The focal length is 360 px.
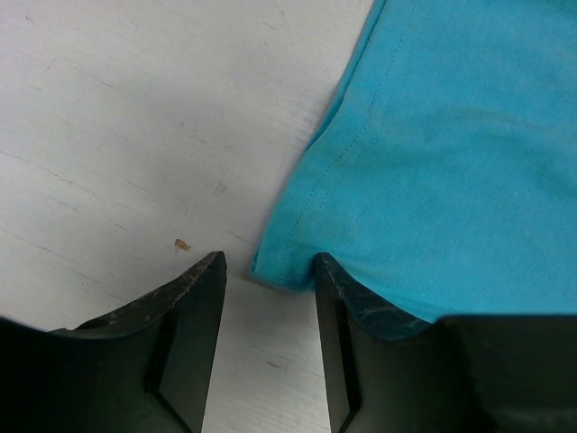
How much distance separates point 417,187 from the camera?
14.9cm

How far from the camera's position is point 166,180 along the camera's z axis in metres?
0.146

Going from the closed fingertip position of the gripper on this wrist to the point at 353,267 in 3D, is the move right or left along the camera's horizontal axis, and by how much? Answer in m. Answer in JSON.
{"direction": "right", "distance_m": 0.036}

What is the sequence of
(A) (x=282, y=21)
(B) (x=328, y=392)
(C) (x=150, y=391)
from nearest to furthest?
(C) (x=150, y=391) < (B) (x=328, y=392) < (A) (x=282, y=21)

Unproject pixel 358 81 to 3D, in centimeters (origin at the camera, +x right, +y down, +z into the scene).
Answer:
(3.1, -5.5, 14.1)

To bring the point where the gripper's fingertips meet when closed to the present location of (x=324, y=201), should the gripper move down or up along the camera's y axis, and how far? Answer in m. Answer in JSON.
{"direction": "up", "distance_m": 0.024}

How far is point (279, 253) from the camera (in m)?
0.150

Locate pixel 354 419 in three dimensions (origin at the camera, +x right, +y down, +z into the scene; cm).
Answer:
(1.6, 4.4, 7.8)

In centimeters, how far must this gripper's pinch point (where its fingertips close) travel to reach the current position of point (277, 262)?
0.4

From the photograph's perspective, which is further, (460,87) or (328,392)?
(460,87)

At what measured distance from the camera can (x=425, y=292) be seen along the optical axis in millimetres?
155

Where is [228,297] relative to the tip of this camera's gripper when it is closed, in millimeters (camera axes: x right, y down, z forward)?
(-18, 17, 4)

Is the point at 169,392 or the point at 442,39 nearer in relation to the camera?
the point at 169,392

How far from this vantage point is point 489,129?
0.478 ft

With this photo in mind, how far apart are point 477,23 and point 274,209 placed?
4.33 inches

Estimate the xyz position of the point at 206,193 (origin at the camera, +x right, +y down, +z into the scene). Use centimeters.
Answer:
(-3.1, -1.1, 14.7)

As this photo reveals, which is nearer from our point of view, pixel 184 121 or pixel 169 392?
pixel 169 392

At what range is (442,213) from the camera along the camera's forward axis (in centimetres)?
15.1

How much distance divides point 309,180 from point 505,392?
0.121 m

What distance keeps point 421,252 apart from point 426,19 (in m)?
0.095

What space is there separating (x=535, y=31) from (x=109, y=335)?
7.14 inches

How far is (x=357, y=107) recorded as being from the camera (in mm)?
143

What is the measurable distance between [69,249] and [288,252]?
0.306ft

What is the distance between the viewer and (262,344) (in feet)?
0.516

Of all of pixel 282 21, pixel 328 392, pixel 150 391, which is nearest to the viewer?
pixel 150 391

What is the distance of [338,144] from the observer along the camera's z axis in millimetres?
145
